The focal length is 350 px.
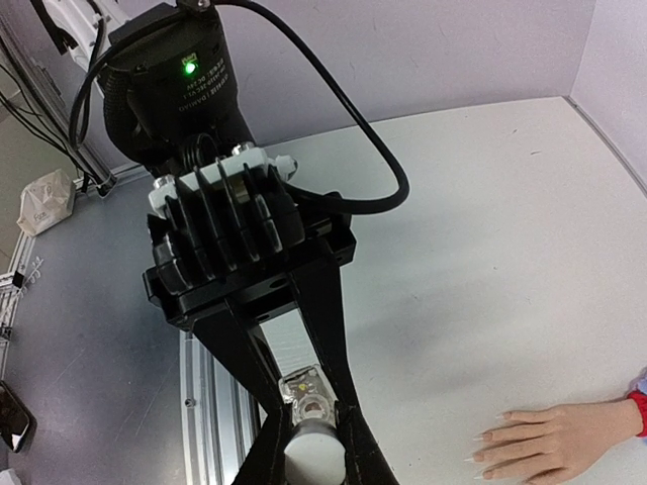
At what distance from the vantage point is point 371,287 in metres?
0.436

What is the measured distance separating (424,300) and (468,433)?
171 mm

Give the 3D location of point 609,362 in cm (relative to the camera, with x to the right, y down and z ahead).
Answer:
(37.0, 15.0, 31.5)

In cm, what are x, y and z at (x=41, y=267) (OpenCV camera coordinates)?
(-55.7, 4.8, 55.6)

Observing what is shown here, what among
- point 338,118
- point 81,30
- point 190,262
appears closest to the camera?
point 190,262

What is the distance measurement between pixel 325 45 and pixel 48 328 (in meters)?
0.672

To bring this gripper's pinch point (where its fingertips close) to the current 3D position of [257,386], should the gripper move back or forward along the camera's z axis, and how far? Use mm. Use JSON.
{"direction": "forward", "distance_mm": 44}

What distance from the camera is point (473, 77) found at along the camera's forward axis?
57.4cm

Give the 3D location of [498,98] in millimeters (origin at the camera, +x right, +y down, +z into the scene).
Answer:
(382, -303, 618)

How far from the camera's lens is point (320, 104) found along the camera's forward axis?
1.943 ft

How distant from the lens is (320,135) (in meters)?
0.613

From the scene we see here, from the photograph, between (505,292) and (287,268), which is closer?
(287,268)

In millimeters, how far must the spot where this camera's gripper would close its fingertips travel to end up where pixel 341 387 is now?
49

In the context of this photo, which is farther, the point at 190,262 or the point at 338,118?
the point at 338,118

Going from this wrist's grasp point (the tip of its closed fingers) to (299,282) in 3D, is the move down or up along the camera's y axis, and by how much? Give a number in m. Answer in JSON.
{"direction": "up", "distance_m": 0.035}

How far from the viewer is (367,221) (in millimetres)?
493

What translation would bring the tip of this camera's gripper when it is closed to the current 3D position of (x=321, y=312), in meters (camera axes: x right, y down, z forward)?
(0.000, -0.022, 0.049)

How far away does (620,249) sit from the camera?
15.34 inches

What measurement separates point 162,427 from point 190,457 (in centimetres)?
5.6

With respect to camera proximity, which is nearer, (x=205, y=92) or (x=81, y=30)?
(x=205, y=92)

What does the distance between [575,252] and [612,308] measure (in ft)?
0.325

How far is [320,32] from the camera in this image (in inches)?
18.96

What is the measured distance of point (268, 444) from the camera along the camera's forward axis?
0.238 feet

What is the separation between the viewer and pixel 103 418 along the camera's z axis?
37.6cm

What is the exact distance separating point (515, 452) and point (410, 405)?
0.130 m

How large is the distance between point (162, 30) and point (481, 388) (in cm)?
42.3

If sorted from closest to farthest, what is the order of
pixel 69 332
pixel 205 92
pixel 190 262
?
pixel 190 262
pixel 205 92
pixel 69 332
